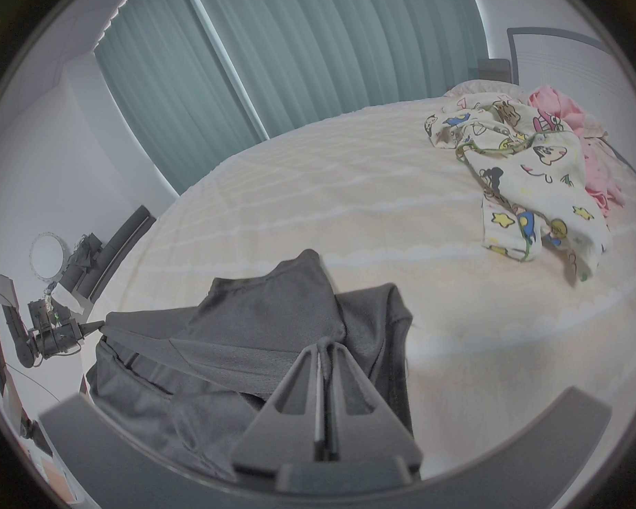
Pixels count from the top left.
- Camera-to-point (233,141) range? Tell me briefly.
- Measured from the camera, point (233,141) is 53.1 inches away.
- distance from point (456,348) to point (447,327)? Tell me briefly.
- The distance from point (456,348) to point (447,327) is 0.6 inches.
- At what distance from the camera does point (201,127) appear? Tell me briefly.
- Looking through the camera, point (201,127) is about 49.0 inches away.
